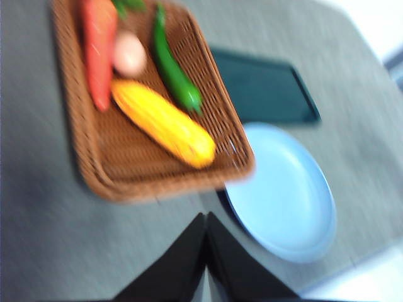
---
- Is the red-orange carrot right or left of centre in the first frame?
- left
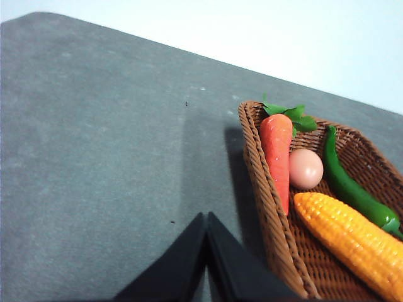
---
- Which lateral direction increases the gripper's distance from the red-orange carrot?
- left
